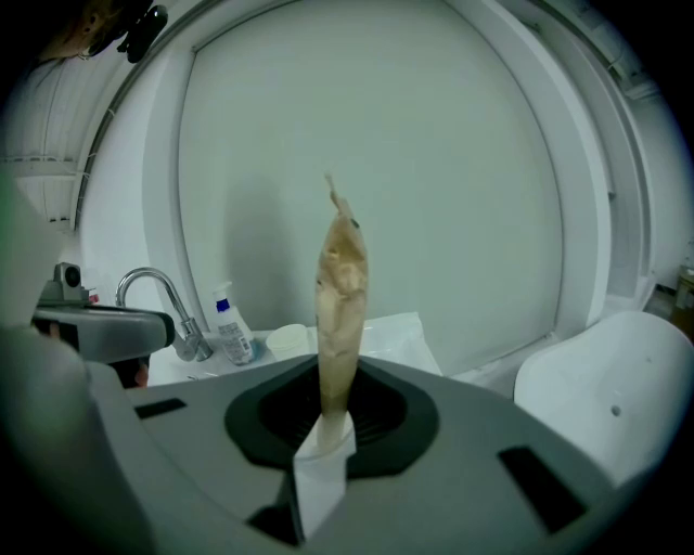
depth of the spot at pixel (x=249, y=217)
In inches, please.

Roughly 16.8 inches from the viewpoint.

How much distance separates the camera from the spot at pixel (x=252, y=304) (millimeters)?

Looks like 487 millimeters.

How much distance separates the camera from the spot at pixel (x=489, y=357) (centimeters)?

44.3 centimeters, roughly.

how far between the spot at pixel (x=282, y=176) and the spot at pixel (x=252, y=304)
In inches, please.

Roughly 15.7 inches.

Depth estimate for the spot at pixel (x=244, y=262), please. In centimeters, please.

Maybe 46.0 centimeters.

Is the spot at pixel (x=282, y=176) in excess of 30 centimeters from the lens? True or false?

True

